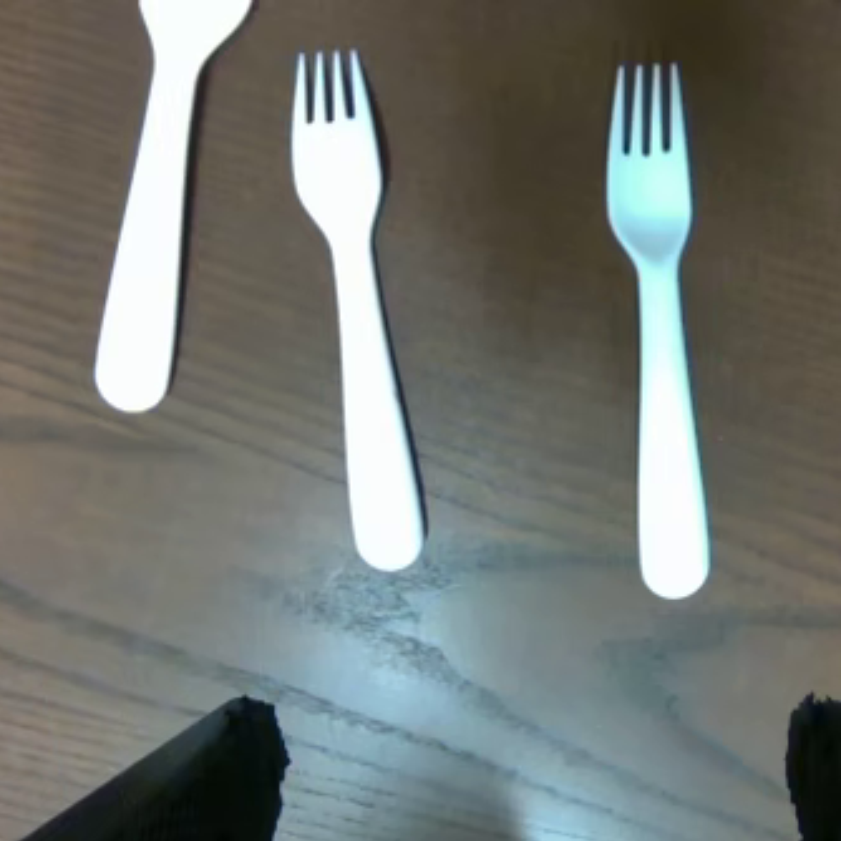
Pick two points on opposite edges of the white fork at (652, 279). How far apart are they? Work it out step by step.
Physical size ≈ 16.5 cm
Opposite edges: (642, 66), (669, 596)
Size in pixels = √((669 − 642)² + (596 − 66)²) = 531 px
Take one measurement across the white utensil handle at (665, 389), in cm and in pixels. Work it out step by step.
Physical size ≈ 10.5 cm
Opposite edges: (658, 267), (677, 596)
Size in pixels = √((677 − 658)² + (596 − 267)²) = 330 px
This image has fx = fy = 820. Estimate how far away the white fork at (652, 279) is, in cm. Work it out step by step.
Depth = focal length × physical size ÷ size in pixels = 820 × 16.5 ÷ 531 = 25.5 cm
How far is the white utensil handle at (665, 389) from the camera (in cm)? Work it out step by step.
Depth = focal length × physical size ÷ size in pixels = 820 × 10.5 ÷ 330 = 26.1 cm
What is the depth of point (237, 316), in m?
0.254
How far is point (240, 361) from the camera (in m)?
0.256
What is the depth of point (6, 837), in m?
0.276
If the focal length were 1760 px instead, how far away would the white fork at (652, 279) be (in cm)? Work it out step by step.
Depth = focal length × physical size ÷ size in pixels = 1760 × 16.5 ÷ 531 = 54.7 cm
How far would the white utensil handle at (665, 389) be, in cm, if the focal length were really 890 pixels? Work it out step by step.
Depth = focal length × physical size ÷ size in pixels = 890 × 10.5 ÷ 330 = 28.3 cm
